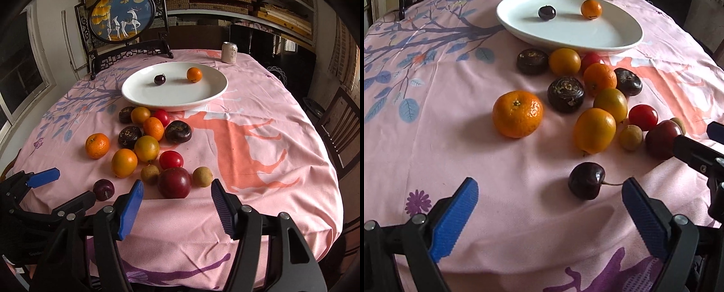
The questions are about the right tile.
Query: Along the viewing direction, how far away is the white plate located at <612, 33>? Round it.
Result: Its depth is about 29 centimetres.
Query: Tell me the distance between the camera and pixel <542, 213>. Round it.
Result: The camera is 14 centimetres from pixel <542, 213>.
Query: What's the distance between the white plate located at <612, 33> and the dark red plum located at <660, 138>? Round it.
Result: Best guess: 24 centimetres.
Query: Need depth of the dark red plum located at <660, 138> from the camera. Round it.
Result: That's 16 centimetres.
